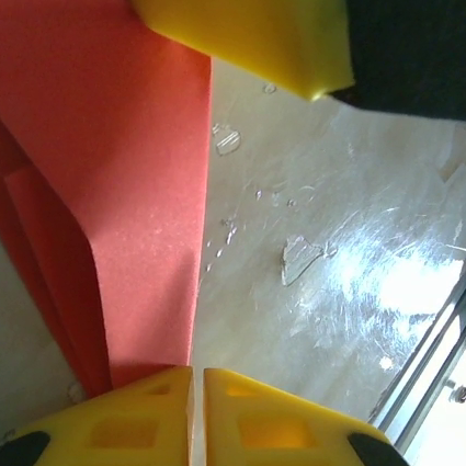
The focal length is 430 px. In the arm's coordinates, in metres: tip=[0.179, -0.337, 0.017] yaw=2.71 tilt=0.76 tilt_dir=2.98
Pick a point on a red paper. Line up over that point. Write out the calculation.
Red paper: pixel (102, 99)
Spot straight below the gripper: (184, 380)
Error right in the image ≈ -0.019 m
Error up in the image ≈ 0.061 m
Image right, in the arm's axes = (cos(yaw), sin(yaw)) = (cos(2.71), sin(2.71)) = (-0.908, 0.418)
Image up, in the arm's axes = (-sin(yaw), cos(yaw)) = (-0.418, -0.908)
Move = error right · image right + error up · image up = -0.019 · (-0.908, 0.418) + 0.061 · (-0.418, -0.908) = (-0.008, -0.063) m
Target = tip + move = (0.179, -0.337) + (-0.008, -0.063) = (0.171, -0.400) m
Distance to move = √((-0.008)² + (-0.063)²) = 0.064 m
Already lined up (within 0.02 m)? 0.064 ≥ 0.02, so no
